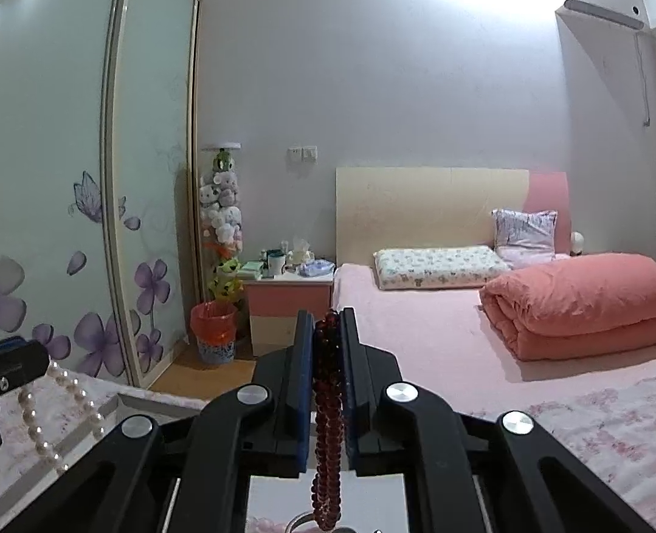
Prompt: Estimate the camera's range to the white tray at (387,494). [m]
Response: 0.251 m

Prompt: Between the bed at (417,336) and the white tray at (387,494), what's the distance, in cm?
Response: 105.4 cm

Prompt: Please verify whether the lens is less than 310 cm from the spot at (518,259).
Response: yes

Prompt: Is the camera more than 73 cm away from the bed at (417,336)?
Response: yes

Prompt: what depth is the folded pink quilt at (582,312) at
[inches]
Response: 36.4 in

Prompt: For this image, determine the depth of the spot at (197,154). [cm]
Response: 212.7 cm

